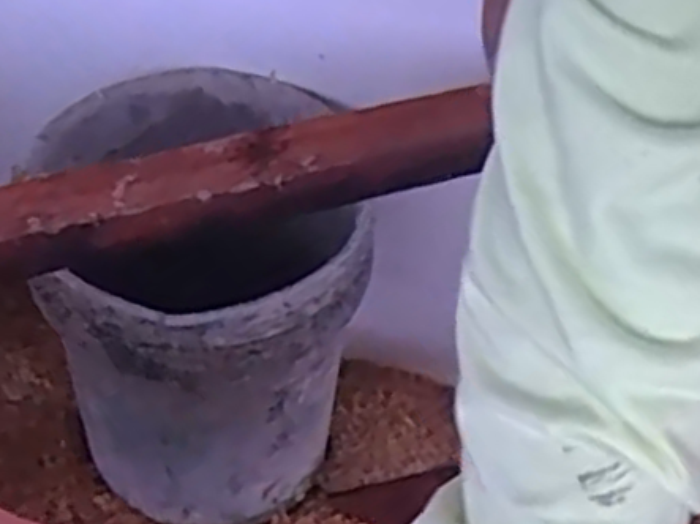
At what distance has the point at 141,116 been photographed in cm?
98.7

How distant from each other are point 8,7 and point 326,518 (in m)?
0.629

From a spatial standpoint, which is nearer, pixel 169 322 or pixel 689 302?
pixel 689 302

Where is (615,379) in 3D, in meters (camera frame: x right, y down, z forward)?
(0.070, 0.031, 0.284)

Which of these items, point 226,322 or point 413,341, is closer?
point 226,322

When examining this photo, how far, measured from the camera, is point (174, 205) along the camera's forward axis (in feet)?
2.307

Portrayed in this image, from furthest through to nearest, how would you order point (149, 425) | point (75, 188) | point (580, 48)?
point (149, 425)
point (75, 188)
point (580, 48)

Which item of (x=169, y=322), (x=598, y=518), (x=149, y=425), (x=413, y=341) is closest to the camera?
(x=598, y=518)

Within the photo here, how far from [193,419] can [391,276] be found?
26.4cm

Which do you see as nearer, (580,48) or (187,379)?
(580,48)

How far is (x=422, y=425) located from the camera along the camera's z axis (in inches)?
46.70

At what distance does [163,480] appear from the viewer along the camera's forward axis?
99.3cm

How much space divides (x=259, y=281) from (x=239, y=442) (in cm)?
20.8

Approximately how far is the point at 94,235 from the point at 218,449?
0.313 metres

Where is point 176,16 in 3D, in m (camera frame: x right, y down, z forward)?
(-0.197, -0.278, 1.202)

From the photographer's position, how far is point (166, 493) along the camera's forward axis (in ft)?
3.321

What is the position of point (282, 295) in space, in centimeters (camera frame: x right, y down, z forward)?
(-5.2, 2.6, 81.3)

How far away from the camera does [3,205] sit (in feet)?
2.209

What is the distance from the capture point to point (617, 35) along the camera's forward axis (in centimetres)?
27.2

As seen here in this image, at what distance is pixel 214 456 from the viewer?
949 mm

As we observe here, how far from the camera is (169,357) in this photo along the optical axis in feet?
2.685

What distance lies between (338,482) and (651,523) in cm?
85.8

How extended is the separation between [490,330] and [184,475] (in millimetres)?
708
